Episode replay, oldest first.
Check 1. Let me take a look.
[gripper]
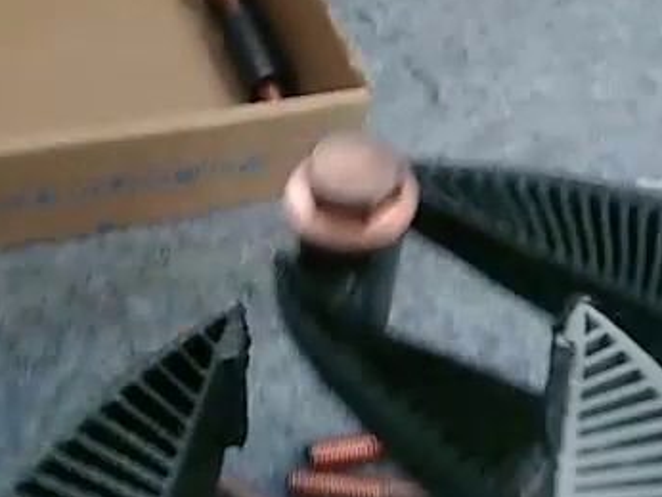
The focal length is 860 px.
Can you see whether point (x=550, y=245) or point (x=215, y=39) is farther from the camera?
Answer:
point (x=215, y=39)
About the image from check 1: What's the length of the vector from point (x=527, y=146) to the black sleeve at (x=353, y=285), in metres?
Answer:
0.225 metres
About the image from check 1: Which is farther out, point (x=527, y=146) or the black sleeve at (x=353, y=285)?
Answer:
point (x=527, y=146)
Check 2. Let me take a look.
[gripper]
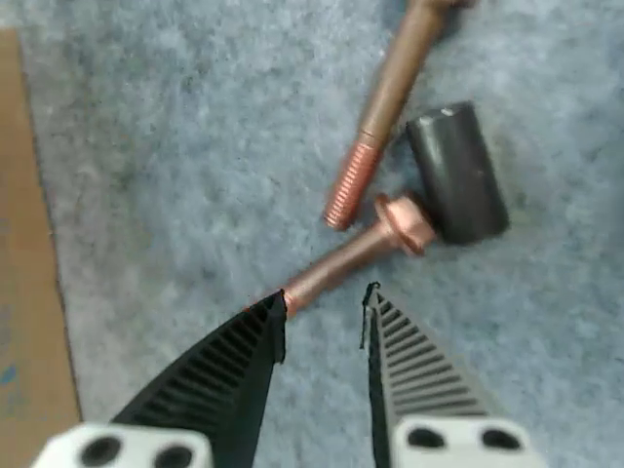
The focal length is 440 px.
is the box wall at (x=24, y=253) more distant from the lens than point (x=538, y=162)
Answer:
yes
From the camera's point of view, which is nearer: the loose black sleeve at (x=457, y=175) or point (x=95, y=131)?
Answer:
the loose black sleeve at (x=457, y=175)
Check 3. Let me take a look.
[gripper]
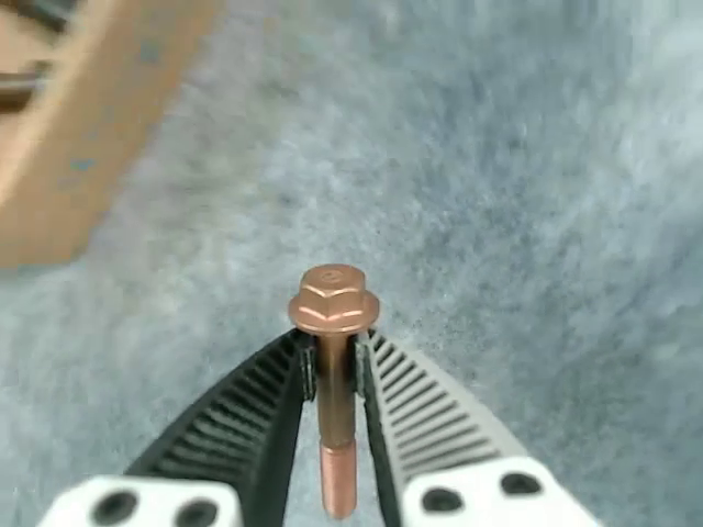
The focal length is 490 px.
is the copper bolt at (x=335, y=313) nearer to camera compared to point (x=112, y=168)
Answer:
yes
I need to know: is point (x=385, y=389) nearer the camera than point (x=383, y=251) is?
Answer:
yes
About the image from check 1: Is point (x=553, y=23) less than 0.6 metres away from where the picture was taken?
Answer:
yes
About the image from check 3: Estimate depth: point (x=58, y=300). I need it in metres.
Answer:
0.211 metres
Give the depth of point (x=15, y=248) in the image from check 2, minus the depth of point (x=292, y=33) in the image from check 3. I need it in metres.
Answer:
-0.038 metres
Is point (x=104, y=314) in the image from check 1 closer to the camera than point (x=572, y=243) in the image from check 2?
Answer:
no
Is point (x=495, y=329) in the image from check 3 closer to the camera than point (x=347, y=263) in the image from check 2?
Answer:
no
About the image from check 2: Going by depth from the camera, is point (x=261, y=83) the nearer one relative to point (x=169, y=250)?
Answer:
yes
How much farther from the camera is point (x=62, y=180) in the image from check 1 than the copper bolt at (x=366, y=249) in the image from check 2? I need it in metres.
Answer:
0.122 metres
